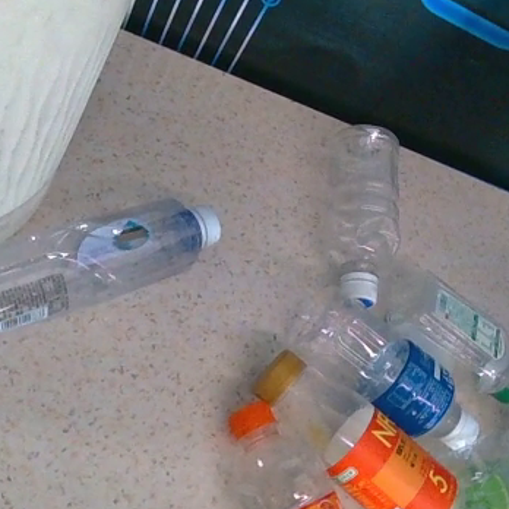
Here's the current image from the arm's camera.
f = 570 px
Q: If this photo were printed on thin paper and viewed from the printed side, on which side would the white-capped bottle at column 363, row 212 be: left or right?
A: right
Q: If this photo were cropped to just its right half, would most of the ribbed white cap at column 357, row 285 survive the crop?
A: yes
